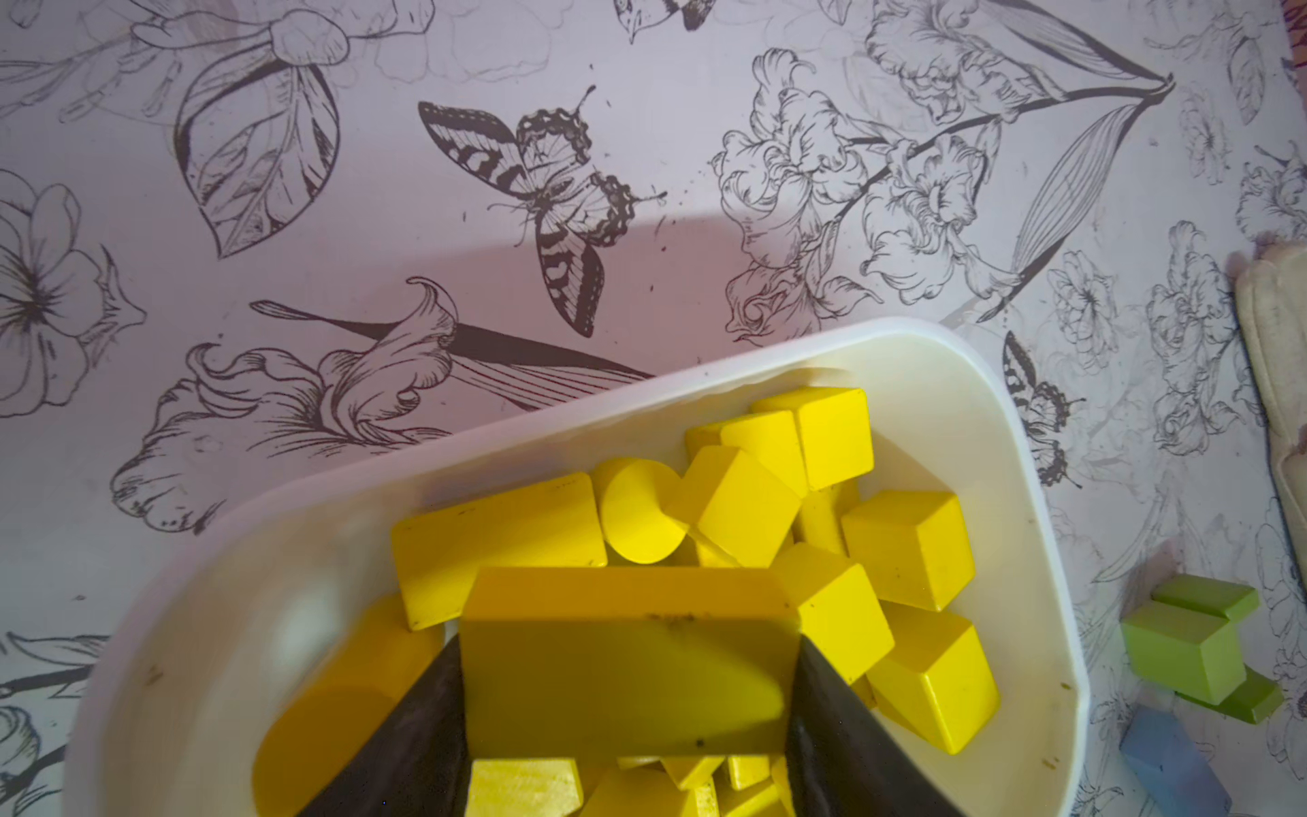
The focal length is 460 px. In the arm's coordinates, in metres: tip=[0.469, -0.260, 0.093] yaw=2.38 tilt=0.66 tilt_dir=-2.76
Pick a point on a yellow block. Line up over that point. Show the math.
Yellow block: pixel (621, 679)
Spot straight below the gripper: (631, 660)
Offset right in the image ≈ -0.006 m
Offset up in the image ≈ 0.004 m
Image right, in the arm's axes = (cos(yaw), sin(yaw)) = (cos(2.38), sin(2.38)) = (-0.724, 0.690)
Image up, in the arm's axes = (-sin(yaw), cos(yaw)) = (-0.690, -0.724)
Move = offset right · image right + offset up · image up = -0.006 · (-0.724, 0.690) + 0.004 · (-0.690, -0.724) = (0.002, -0.007) m
New position = tip + move = (0.469, -0.260) + (0.002, -0.007) = (0.471, -0.267) m
Length of the move = √(0.002² + (-0.007)²) = 0.007 m
Already lined up (within 0.02 m)? 0.007 < 0.02, so yes
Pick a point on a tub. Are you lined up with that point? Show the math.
Tub: pixel (955, 395)
Spot straight below the gripper: (631, 660)
Offset right in the image ≈ 0.118 m
Offset up in the image ≈ 0.059 m
Image right, in the arm's axes = (cos(yaw), sin(yaw)) = (cos(2.38), sin(2.38)) = (-0.724, 0.690)
Image up, in the arm's axes = (-sin(yaw), cos(yaw)) = (-0.690, -0.724)
Move = offset right · image right + offset up · image up = 0.118 · (-0.724, 0.690) + 0.059 · (-0.690, -0.724) = (-0.126, 0.039) m
New position = tip + move = (0.469, -0.260) + (-0.126, 0.039) = (0.343, -0.221) m
Length of the move = √((-0.126)² + 0.039²) = 0.132 m
Lined up (within 0.02 m)? 0.132 ≥ 0.02, so no
